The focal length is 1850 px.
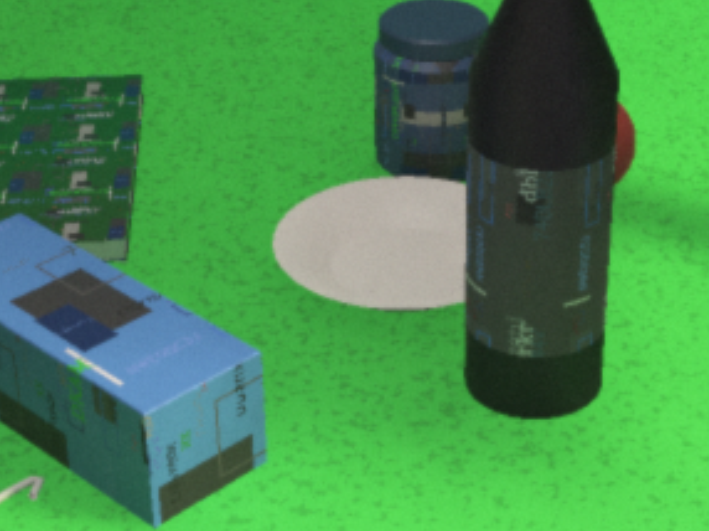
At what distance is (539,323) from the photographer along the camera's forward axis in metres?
0.952

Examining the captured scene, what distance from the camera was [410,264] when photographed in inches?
43.85

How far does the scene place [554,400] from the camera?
978 mm

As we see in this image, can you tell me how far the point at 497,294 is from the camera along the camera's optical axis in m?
0.952

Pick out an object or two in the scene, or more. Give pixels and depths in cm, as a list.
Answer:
- box [90, 365]: 91.5 cm
- book [8, 165]: 120.5 cm
- plate [380, 244]: 113.4 cm

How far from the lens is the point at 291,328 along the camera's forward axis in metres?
1.064

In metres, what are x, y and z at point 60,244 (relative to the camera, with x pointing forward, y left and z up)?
(1.014, 0.158, 0.012)

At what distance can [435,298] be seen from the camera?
3.544 ft

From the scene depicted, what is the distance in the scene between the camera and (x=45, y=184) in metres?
1.182

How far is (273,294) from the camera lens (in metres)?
1.096
